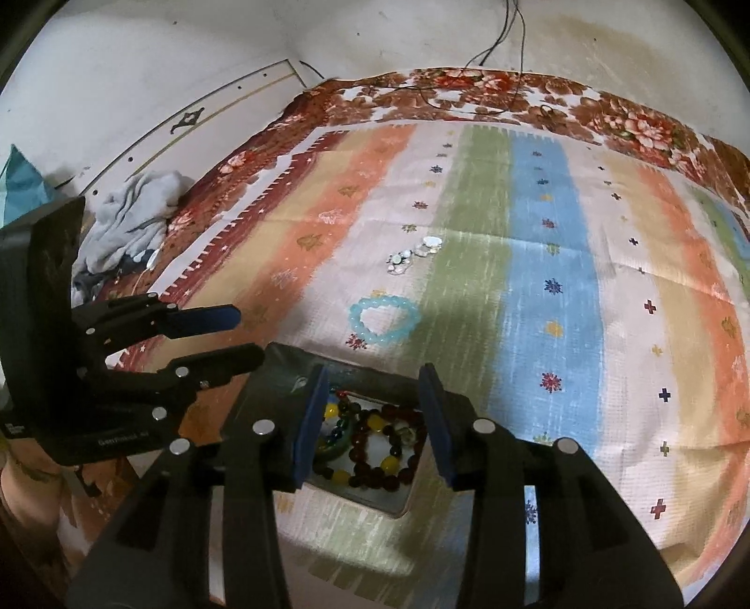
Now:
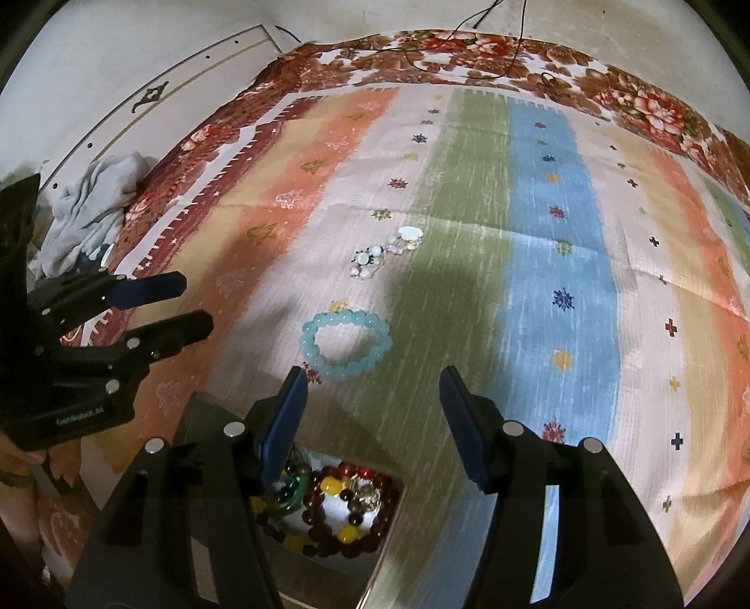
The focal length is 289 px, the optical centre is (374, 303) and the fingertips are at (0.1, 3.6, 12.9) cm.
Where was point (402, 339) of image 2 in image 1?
[428, 316]
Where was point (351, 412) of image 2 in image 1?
[391, 369]
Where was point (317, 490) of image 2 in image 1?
[363, 429]
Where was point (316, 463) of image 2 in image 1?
[363, 405]
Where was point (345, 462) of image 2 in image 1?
[388, 404]
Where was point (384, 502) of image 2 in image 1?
[417, 441]
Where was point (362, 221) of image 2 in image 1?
[393, 233]
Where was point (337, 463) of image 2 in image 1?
[380, 406]
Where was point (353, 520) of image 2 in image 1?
[394, 451]
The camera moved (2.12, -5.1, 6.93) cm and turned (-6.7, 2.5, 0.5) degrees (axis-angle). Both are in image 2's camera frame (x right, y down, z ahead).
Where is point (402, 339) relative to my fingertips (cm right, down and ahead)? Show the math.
Match in image 1: (428, 316)
Lens distortion: small
With the camera's turn undone = (428, 316) rotated by (6.7, -2.5, -0.5) degrees = (415, 282)
Disparity in y = 282 - 339 = -57 px
Pixels from centre = 282 - 303 = -21 px
Depth = (focal length × move down - pixels from centre × move ahead) / disparity = (289 × (-5.1) - (-21) × 6.93) / (-57) = (-1473.9 - (-145.53)) / (-57) = -1328.37 / (-57) = 23.3 cm
Right of the camera = (x - centre x) × depth / focal length = (402 - 374) × 23.3 / 289 = 2.3 cm
Down from the camera = (y - centre y) × depth / focal length = (339 - 303) × 23.3 / 289 = 2.9 cm
Offset = (right, down, depth) - fingertips = (2.3, 2.9, 23.3) - (0.1, 3.6, 12.9) = (2.2, -0.7, 10.4) cm
Would closing now pinch that exact spot? no
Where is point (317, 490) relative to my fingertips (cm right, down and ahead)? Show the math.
Match in image 1: (363, 429)
Lens distortion: too large to triangulate
Estimated depth ≈ 16.7 cm
Right of the camera ≈ -4.0 cm
Down from the camera ≈ 13.1 cm
Offset = (right, down, depth) - fingertips = (-4.0, 13.1, 16.7) - (0.1, 3.6, 12.9) = (-4.1, 9.5, 3.8) cm
Would closing now pinch that exact spot? no
